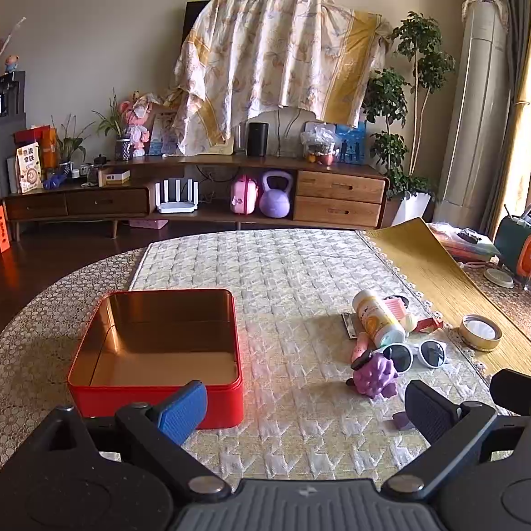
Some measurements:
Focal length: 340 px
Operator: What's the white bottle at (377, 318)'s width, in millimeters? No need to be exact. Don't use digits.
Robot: Forty-four millimetres.
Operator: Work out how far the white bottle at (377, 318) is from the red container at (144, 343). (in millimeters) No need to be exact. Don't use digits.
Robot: Three hundred twenty-two millimetres.
